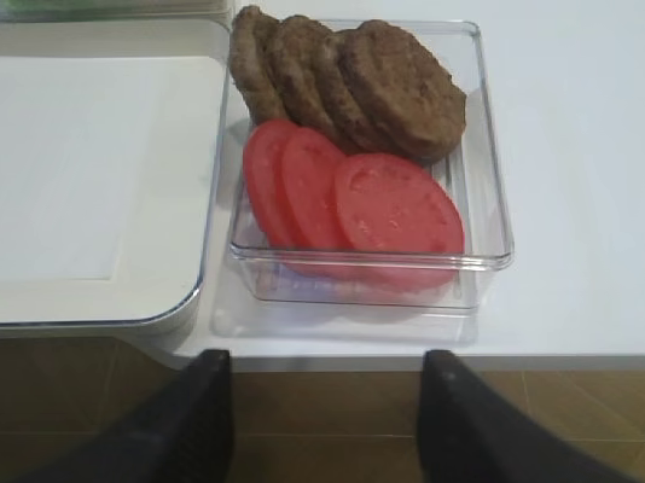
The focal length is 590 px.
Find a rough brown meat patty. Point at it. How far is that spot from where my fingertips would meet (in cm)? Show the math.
Where the fingertips would meet: pixel (326, 392), depth ≈ 12.2 cm
Rough brown meat patty: pixel (399, 83), depth ≈ 34.0 cm
Ahead = object depth − fingertip depth = 34.0 − 12.2 = 21.8 cm
Right of the fingertips ≈ 4.1 cm
Down from the fingertips ≈ -13.3 cm
Distance = √(ahead² + right² + down²) = √(21.8² + 4.1² + (-13.3)²) = 25.9 cm
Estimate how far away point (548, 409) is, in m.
1.11
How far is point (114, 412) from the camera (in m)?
1.08
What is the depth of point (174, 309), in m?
0.28
